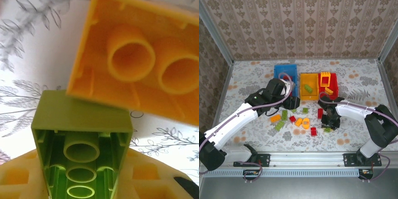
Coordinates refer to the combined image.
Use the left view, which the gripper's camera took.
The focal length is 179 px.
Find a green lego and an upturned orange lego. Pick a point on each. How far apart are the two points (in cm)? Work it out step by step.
Green lego: at (83, 139), depth ≈ 6.3 cm
Upturned orange lego: at (149, 64), depth ≈ 5.5 cm
Difference across the image ≈ 3.3 cm
Depth difference = 6.3 - 5.5 = 0.8 cm
Distance = √(difference across the image² + depth difference²) = √(3.3² + 0.8²) = 3.4 cm
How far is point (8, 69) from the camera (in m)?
0.08
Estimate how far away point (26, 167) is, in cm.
7.1
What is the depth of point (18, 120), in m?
0.10
